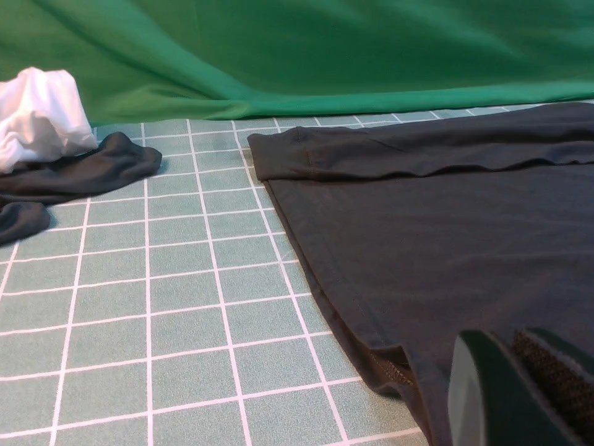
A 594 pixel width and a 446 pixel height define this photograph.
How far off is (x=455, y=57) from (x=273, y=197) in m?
0.31

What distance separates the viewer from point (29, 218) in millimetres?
425

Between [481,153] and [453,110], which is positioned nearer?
[481,153]

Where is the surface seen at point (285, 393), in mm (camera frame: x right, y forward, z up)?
(-6, 307, -94)

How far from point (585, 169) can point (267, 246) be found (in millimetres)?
335

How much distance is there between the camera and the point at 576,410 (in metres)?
0.09

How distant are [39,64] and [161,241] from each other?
28.0 cm

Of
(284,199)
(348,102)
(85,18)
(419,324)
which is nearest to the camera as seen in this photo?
(419,324)

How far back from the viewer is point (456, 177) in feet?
1.73

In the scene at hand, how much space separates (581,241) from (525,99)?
1.013 ft

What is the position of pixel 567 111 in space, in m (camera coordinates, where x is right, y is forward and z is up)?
(0.303, 0.635, 0.124)

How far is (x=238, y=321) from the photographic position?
355mm

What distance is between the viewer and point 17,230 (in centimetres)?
41.9

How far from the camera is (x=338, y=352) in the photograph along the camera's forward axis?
0.33m

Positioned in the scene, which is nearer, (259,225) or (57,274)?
(57,274)

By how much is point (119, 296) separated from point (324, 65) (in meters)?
0.37

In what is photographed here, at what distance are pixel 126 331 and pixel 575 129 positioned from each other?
0.49 meters

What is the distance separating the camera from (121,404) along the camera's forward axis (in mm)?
297

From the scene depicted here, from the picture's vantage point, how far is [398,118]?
64.9 centimetres

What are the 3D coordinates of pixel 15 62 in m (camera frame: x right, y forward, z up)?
(-0.286, 0.569, 0.163)

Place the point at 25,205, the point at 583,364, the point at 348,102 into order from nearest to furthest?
the point at 583,364
the point at 25,205
the point at 348,102

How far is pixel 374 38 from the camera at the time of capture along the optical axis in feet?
2.03

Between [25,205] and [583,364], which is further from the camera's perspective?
[25,205]
